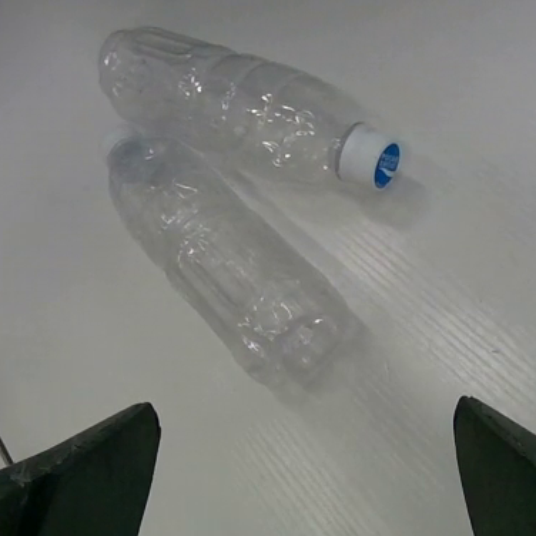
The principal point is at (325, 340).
1. Relative to the point where the closed fingertips meet, find the position of the bottle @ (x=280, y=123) along the camera axes x right, y up, z backward. Give the answer in inches.
(-0.8, 5.4, -6.2)
